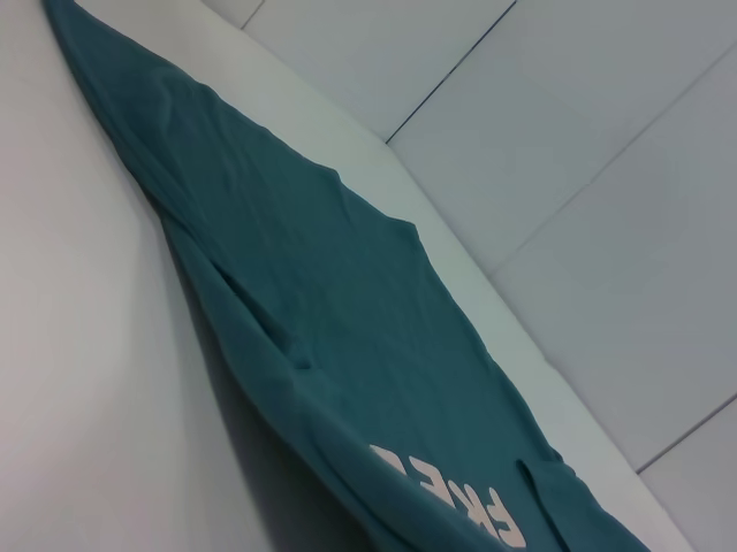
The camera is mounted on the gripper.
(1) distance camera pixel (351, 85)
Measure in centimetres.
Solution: about 127.4cm
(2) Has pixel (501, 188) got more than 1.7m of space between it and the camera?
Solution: no
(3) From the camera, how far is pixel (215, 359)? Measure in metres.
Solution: about 0.379m
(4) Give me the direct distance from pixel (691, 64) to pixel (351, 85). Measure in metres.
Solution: about 0.555m
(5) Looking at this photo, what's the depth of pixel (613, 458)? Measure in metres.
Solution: about 0.886m
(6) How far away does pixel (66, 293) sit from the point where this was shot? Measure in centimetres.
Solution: about 32.7cm
